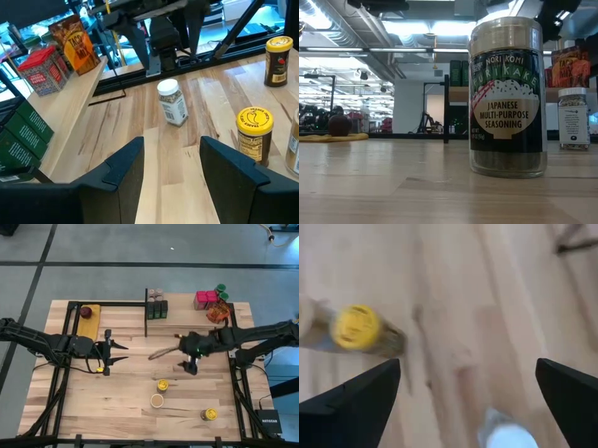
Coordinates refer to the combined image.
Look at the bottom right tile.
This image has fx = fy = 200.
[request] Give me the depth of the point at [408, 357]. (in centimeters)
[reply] 31.0
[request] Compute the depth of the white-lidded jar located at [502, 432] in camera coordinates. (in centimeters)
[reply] 18.0
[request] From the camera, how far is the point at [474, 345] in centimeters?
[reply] 30.4
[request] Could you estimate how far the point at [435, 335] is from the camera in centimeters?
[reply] 31.3
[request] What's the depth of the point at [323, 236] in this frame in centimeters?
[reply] 36.9
